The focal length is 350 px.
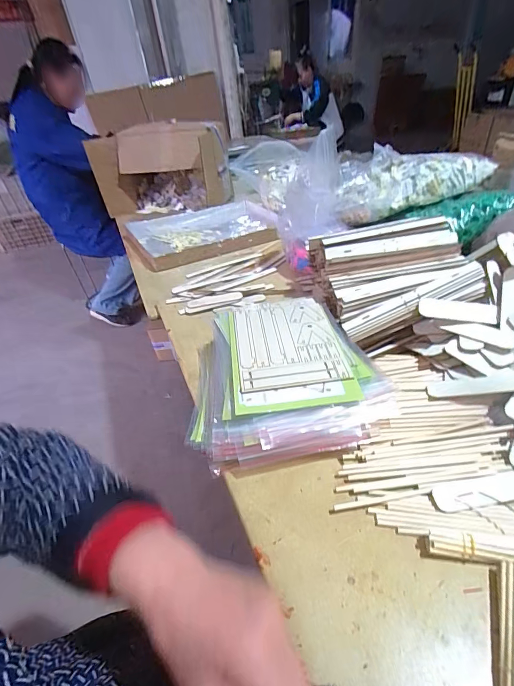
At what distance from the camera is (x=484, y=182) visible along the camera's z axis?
84.7 cm

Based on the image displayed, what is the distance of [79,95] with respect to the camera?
1872mm

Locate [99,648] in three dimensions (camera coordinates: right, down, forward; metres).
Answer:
(-0.175, 0.341, 0.355)

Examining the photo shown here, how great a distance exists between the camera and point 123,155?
3.712ft

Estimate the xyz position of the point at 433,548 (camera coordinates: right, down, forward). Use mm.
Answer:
(154, 181, 268)

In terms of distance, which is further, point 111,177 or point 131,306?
point 131,306

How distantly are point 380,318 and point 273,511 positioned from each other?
0.287 metres

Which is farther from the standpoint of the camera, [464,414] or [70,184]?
[70,184]

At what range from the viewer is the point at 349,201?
74.2 cm

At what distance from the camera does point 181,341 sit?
0.603 m

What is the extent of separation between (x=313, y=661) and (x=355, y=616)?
4.6 centimetres

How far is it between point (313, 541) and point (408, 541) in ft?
0.291

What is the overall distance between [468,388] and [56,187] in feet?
6.395

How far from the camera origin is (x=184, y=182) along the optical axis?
1.332m

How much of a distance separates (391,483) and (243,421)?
0.169 m

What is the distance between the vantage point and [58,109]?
74.45 inches

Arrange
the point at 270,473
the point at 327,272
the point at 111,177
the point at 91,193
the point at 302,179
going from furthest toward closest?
the point at 91,193 → the point at 111,177 → the point at 302,179 → the point at 327,272 → the point at 270,473

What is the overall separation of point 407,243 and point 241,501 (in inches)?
17.57

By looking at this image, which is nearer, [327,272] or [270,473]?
[270,473]

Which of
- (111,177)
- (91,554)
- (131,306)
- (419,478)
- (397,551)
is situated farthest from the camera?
(131,306)

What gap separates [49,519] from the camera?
0.265 m

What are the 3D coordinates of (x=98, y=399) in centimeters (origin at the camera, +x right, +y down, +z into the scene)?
(-72.7, 28.3, 165.7)

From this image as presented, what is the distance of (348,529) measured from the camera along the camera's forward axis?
1.005 ft
